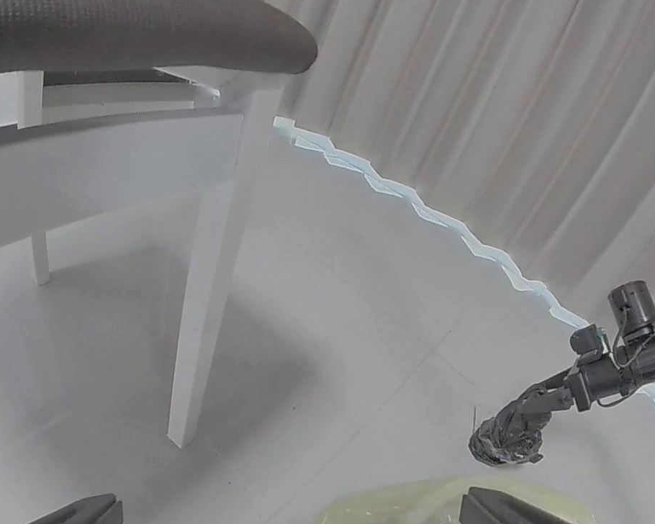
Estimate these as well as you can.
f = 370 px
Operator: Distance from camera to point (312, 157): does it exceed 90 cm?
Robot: yep
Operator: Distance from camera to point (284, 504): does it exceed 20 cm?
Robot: yep
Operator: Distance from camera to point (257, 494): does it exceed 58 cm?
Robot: nope
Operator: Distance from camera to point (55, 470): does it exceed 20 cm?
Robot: yep
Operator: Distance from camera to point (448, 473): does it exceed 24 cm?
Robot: yep
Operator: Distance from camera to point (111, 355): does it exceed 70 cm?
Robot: nope
